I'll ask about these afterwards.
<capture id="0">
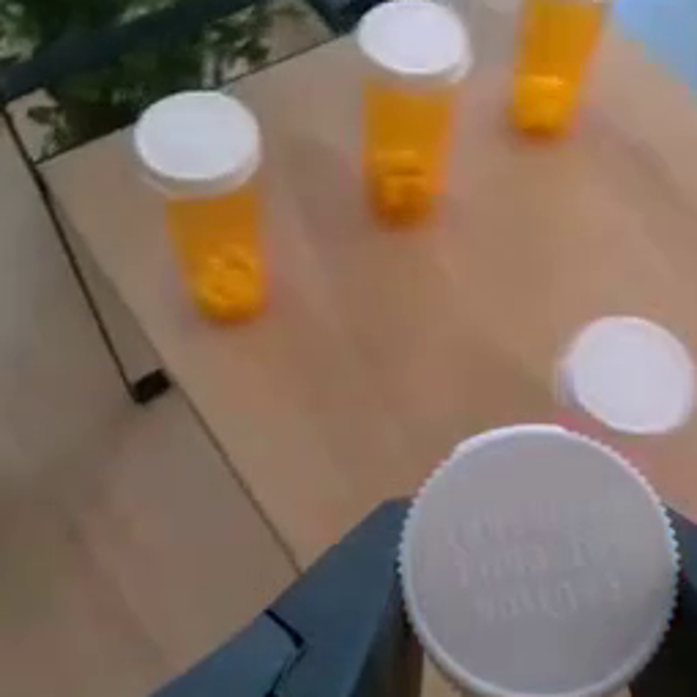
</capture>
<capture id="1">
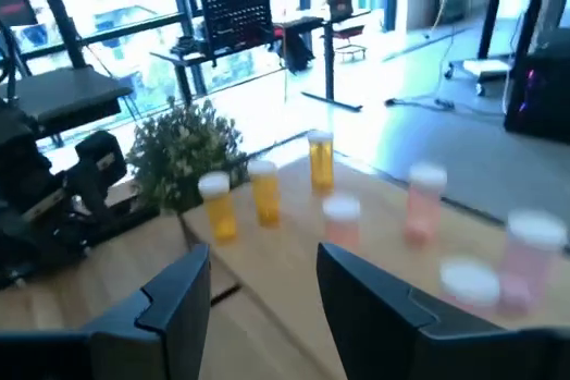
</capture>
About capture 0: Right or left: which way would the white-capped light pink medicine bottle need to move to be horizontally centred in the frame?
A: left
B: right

A

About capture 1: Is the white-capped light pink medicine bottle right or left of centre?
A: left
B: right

B

